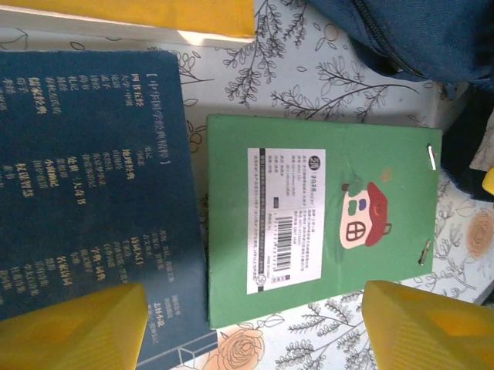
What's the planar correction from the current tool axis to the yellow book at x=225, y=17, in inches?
left 0.4 inches, up 3.2 inches
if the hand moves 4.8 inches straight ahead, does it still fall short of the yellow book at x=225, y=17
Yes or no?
no
